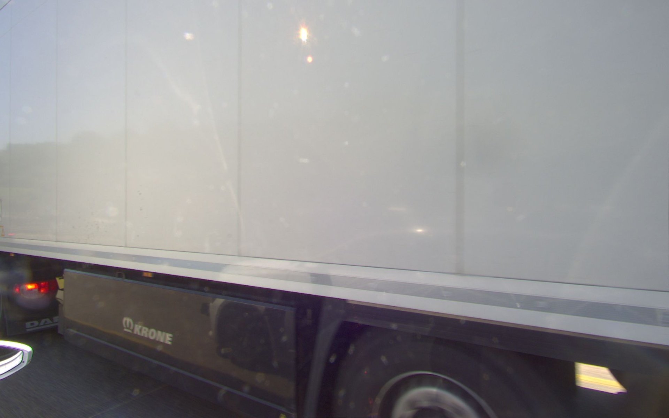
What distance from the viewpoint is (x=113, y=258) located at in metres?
2.57

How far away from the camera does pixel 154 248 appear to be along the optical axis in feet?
7.72

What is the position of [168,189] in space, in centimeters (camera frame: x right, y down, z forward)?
(-111, -16, 227)

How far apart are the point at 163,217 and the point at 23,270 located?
2.84 meters

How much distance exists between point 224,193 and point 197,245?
1.18ft

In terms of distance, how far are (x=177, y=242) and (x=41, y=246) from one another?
2200 mm

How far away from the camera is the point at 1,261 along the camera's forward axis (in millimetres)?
4449

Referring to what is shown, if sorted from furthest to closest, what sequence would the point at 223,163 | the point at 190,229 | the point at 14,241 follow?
the point at 14,241
the point at 190,229
the point at 223,163

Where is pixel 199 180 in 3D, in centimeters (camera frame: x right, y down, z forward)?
(-83, -21, 211)

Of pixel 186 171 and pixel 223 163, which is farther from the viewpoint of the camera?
pixel 186 171

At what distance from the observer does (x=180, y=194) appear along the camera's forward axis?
222cm

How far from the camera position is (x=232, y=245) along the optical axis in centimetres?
196

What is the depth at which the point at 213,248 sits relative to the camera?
203cm

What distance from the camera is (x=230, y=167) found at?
6.52 feet

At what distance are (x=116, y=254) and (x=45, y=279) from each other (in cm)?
210

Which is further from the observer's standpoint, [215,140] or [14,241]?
[14,241]

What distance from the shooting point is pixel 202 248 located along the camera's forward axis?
81.7 inches

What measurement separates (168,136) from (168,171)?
23cm

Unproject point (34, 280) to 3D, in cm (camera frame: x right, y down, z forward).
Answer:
(-333, 69, 378)

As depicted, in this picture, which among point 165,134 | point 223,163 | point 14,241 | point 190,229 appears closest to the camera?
point 223,163

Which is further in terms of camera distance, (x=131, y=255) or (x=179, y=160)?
(x=131, y=255)

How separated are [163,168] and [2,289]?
12.2 ft

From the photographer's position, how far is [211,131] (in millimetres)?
2060
